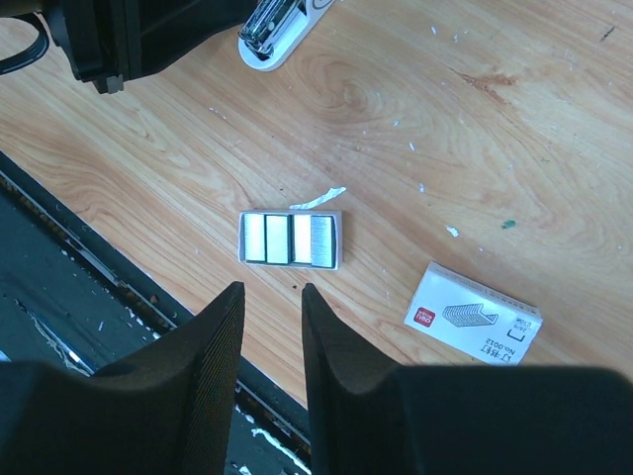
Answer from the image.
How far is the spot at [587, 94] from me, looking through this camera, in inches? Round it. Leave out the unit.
7
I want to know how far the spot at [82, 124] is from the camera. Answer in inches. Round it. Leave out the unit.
11
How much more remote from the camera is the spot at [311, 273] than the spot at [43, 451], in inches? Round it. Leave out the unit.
8
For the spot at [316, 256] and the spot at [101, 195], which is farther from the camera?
spot at [101, 195]
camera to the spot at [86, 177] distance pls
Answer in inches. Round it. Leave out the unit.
11
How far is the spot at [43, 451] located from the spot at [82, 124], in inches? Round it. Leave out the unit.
12
